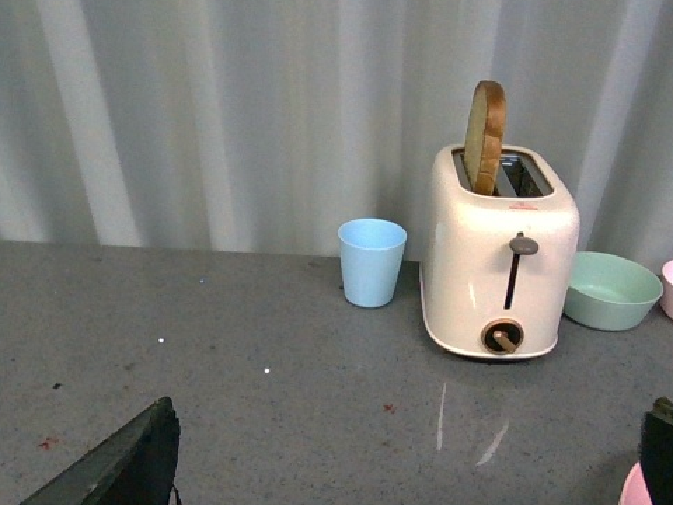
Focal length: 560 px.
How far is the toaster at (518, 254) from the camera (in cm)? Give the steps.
Physical span ≈ 13.9 cm
Edges: (427, 244), (572, 261)
Apparent span = √((572 − 427)² + (261 − 244)²) = 146 px
Distance = focal length × physical span ÷ apparent span = 560 × 13.9 ÷ 146 = 53.3 cm
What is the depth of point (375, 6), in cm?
59.9
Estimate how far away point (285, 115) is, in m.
0.679
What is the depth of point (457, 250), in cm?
51.3
